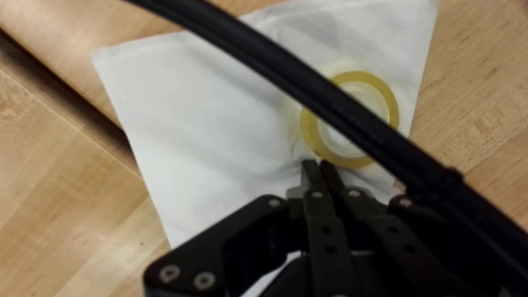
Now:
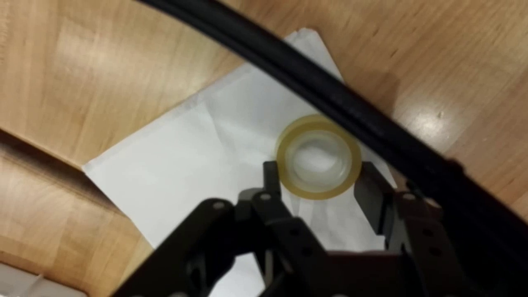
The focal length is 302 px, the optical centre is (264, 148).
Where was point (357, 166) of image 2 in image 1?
moved
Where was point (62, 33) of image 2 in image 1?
out of view
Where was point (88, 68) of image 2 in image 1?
out of view
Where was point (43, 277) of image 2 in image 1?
out of view
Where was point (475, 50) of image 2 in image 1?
out of view
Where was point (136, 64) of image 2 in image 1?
out of view
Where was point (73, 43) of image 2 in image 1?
out of view
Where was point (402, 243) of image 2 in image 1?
on the gripper
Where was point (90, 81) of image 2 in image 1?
out of view
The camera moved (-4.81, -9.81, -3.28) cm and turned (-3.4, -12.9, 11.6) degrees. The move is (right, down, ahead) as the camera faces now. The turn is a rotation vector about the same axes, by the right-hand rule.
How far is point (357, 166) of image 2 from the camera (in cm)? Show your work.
In image 1: it moved, so can't triangulate
Depth by eye ~ 16.4 cm
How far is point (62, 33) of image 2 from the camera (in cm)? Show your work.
In image 1: out of view, so can't triangulate
Depth by eye ~ 16.6 cm
